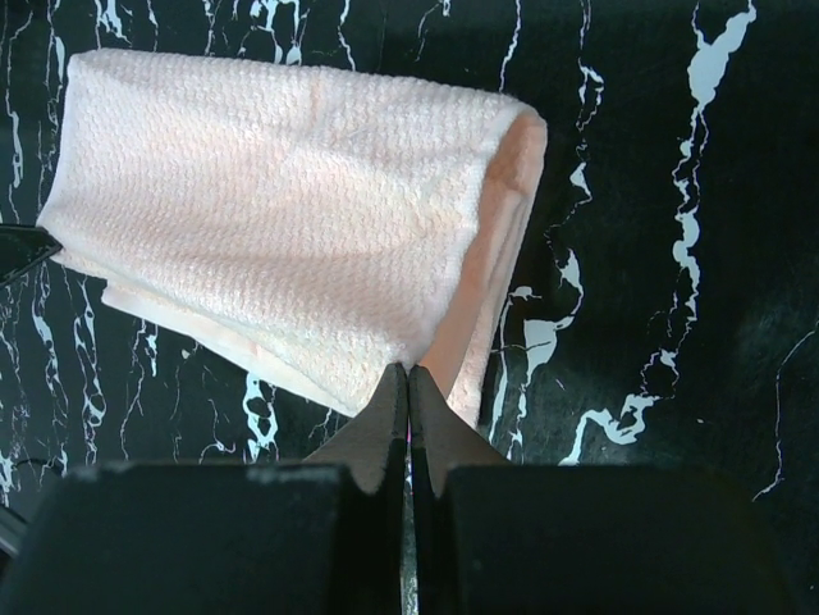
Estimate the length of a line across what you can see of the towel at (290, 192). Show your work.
Real size ≈ 14.9 cm
Endpoints: (256, 374), (314, 67)
Size in the image = √((314 − 256)² + (374 − 67)²) = 312 px
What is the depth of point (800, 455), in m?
0.16
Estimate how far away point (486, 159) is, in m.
0.16
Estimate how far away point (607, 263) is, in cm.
18.2
